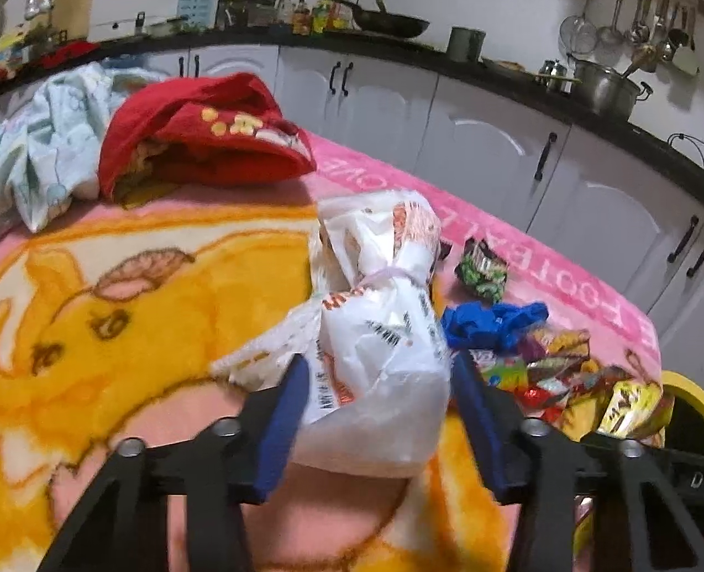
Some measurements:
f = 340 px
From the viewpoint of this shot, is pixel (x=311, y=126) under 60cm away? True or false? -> False
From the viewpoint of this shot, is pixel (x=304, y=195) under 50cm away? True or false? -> True
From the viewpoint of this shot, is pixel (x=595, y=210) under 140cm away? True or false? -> True
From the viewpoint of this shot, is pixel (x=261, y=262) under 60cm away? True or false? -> True
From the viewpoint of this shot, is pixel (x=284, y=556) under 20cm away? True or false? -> True
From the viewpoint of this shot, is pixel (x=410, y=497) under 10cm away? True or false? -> False
